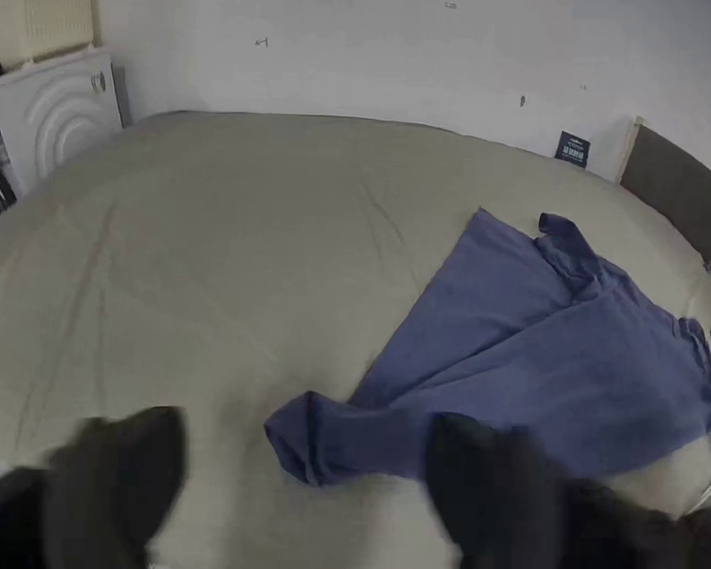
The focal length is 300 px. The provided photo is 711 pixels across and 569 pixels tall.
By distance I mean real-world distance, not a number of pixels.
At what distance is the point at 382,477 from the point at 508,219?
463 mm

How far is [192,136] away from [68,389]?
71.6 centimetres

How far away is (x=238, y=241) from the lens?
0.349 metres

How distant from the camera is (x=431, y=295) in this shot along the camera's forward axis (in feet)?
1.058

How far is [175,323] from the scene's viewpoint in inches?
9.90

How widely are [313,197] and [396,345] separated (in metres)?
0.276

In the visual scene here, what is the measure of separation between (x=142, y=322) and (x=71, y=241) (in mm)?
242

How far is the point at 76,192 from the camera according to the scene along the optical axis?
0.414 meters

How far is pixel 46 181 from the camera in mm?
454

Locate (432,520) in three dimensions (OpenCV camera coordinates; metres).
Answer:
(0.060, 0.161, 0.166)

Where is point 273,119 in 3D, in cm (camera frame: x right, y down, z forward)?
(-24.6, -53.2, 85.8)

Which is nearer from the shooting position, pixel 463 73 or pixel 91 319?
pixel 91 319

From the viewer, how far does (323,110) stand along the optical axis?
0.984 m

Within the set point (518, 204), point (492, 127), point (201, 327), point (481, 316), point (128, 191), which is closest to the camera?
point (201, 327)

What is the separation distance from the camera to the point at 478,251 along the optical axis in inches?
15.51

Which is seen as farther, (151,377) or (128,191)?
(128,191)

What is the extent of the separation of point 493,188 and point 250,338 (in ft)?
1.899

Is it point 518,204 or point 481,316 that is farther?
point 518,204

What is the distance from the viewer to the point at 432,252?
382 mm

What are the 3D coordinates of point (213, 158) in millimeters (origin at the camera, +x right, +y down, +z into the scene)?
(-288, -265, 547)

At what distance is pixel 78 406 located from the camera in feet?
0.553

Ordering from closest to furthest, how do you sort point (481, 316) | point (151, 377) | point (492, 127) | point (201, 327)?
point (151, 377), point (201, 327), point (481, 316), point (492, 127)

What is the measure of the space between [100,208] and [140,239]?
167 mm
